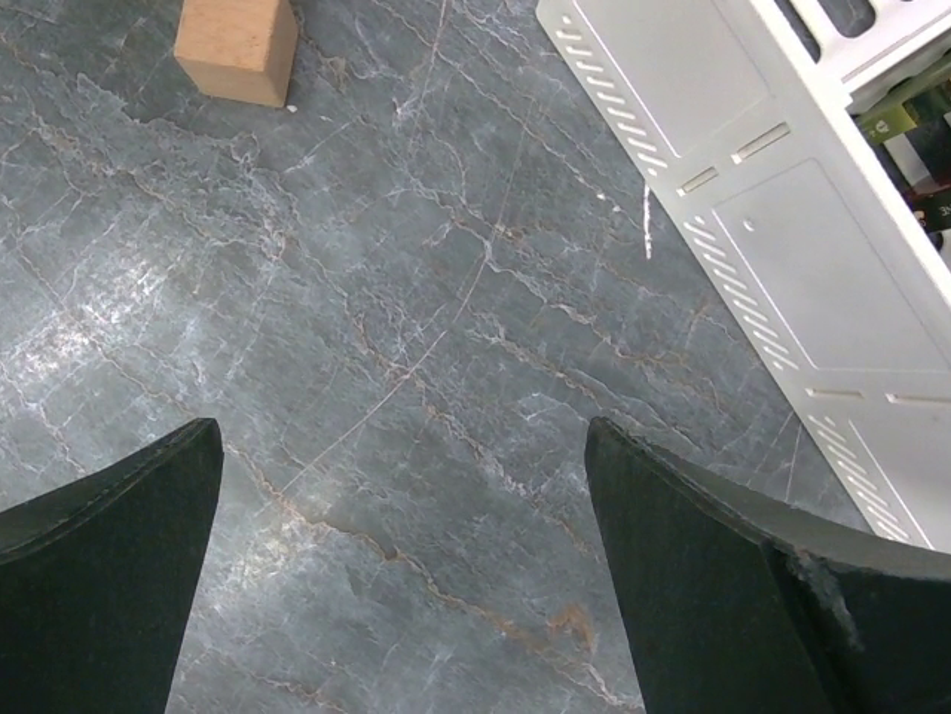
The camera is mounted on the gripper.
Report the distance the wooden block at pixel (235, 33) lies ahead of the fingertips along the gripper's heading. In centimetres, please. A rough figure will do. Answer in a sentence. Depth-wise, along the approach, the wooden block at pixel (235, 33) lies in front of the fingers by 12 centimetres.
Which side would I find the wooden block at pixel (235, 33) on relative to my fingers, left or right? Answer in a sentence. Aligning the TCP with the wooden block at pixel (235, 33) requires a shift to the left.
